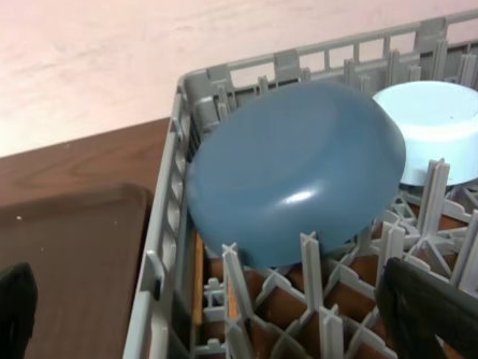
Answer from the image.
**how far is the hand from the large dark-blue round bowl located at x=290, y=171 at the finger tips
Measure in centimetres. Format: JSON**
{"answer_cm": 17.4}

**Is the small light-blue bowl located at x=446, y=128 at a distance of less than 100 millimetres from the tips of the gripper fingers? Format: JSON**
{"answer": false}

